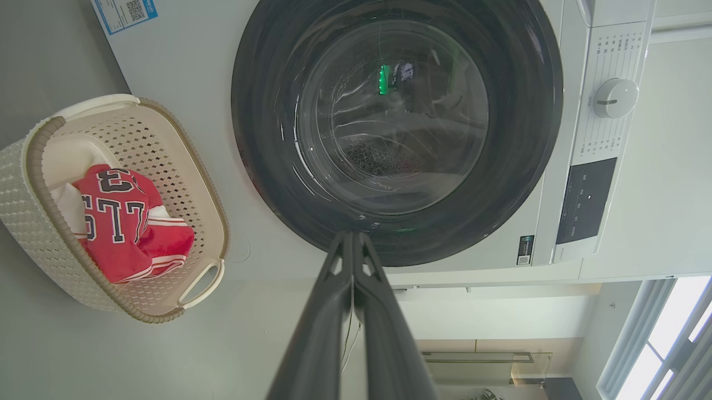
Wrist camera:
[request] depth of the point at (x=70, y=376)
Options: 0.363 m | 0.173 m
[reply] 0.363 m
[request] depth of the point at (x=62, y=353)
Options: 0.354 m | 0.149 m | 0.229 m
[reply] 0.354 m
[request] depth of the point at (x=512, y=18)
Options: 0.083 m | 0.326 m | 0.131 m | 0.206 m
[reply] 0.326 m
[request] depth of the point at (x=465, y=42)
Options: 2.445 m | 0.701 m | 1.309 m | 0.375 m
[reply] 0.375 m
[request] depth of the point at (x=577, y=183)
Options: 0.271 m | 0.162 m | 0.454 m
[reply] 0.454 m
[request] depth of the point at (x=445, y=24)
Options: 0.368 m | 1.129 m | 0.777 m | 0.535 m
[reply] 0.368 m
